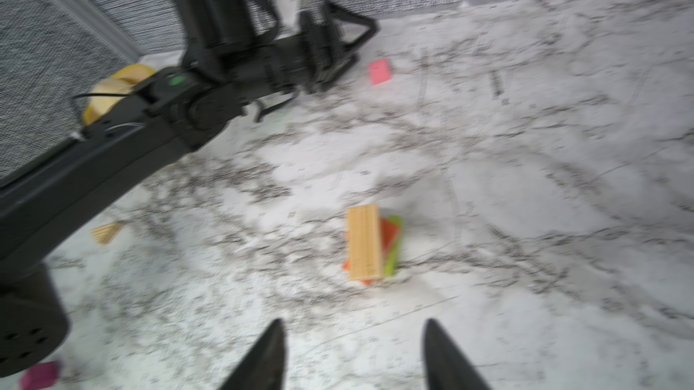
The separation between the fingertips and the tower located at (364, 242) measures 13 cm.
